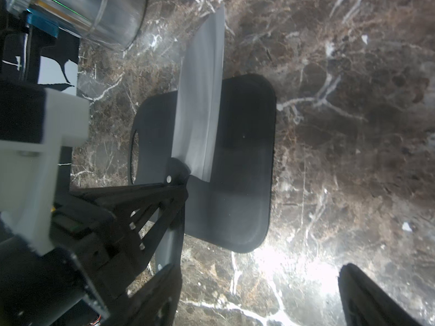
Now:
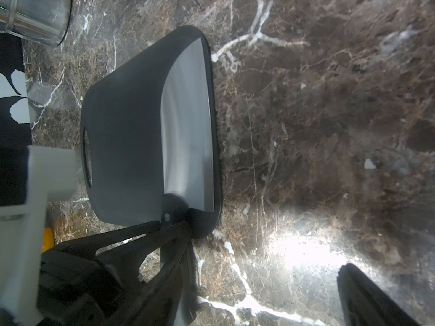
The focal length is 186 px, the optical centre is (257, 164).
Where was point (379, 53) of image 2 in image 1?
[425, 144]
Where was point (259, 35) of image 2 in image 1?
[324, 101]
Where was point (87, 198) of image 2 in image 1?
hidden
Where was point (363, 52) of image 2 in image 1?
[413, 140]
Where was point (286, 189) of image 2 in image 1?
[330, 229]
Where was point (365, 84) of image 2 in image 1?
[411, 164]
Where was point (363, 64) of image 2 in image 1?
[412, 149]
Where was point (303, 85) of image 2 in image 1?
[358, 151]
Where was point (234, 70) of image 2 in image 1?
[297, 122]
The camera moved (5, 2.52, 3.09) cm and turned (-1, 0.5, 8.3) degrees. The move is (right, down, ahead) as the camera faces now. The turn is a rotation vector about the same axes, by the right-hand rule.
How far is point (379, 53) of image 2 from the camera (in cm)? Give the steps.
Same point in image 1: (425, 144)
Lens distortion: small, but non-square pixels can throw off triangulation
Estimated depth: about 10.5 cm
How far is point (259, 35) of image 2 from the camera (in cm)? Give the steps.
Same point in image 1: (324, 101)
Lens distortion: small, but non-square pixels can throw off triangulation
Estimated depth: about 13.8 cm
